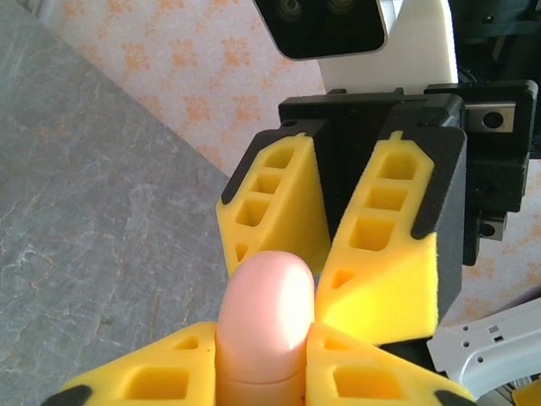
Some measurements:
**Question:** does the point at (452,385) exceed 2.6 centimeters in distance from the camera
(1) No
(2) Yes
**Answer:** (2)

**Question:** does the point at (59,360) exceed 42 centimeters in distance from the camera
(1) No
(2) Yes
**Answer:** (1)

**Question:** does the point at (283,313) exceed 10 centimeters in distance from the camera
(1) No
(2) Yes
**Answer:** (1)

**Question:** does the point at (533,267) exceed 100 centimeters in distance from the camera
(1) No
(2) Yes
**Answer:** (1)

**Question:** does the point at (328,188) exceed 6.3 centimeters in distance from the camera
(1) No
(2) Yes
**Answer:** (2)

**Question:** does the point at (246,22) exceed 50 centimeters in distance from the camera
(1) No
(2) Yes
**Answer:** (2)

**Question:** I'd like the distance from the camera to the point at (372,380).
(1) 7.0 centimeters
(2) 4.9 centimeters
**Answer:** (1)

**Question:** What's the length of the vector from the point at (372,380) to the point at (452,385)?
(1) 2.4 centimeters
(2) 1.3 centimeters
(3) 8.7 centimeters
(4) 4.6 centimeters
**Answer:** (2)

